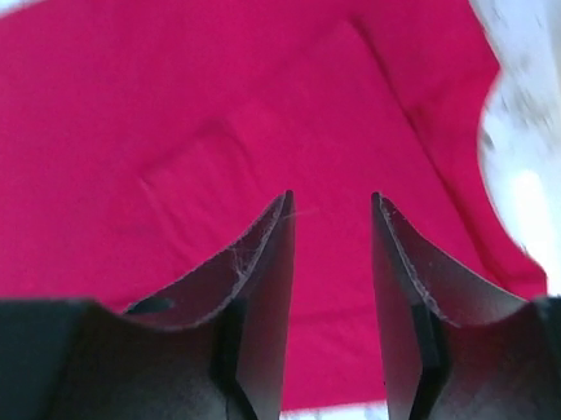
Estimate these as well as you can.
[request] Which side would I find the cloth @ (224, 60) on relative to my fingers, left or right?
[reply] Left
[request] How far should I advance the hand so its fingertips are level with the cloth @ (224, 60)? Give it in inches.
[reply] 7.2in
